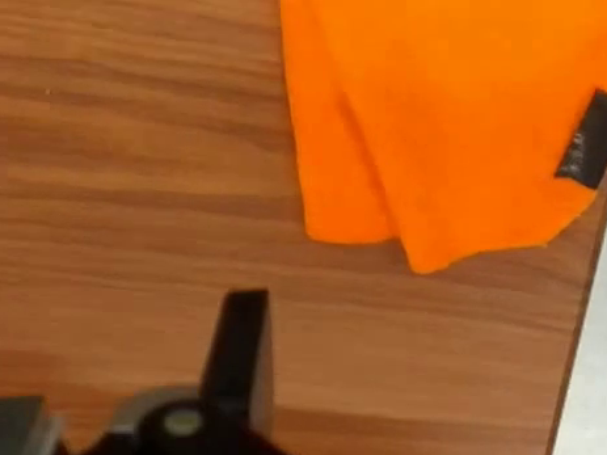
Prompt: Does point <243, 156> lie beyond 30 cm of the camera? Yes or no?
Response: Yes.

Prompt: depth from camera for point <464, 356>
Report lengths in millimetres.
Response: 440

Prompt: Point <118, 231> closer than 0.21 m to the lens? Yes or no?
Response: No.

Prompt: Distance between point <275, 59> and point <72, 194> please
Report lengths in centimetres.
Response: 10.7

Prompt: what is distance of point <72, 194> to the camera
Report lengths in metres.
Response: 0.422

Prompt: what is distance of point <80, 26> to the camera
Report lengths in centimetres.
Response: 39.5

